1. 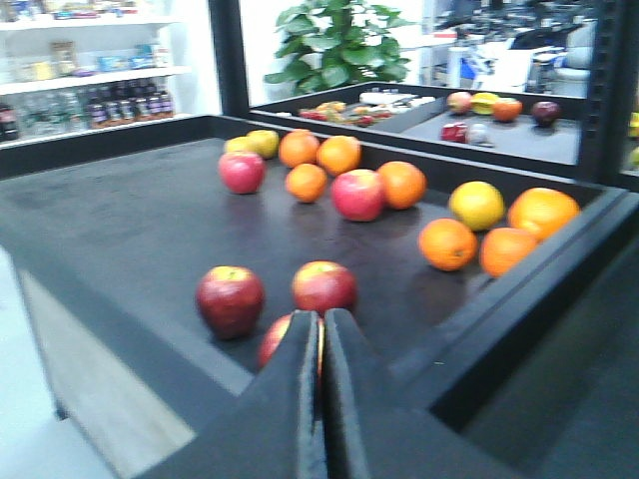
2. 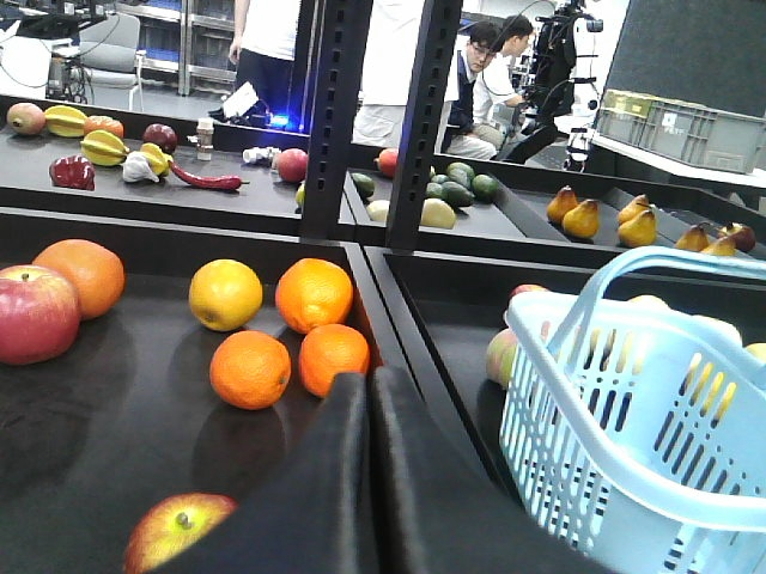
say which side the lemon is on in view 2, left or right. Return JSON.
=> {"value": "left"}
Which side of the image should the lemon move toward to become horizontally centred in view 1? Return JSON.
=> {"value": "left"}
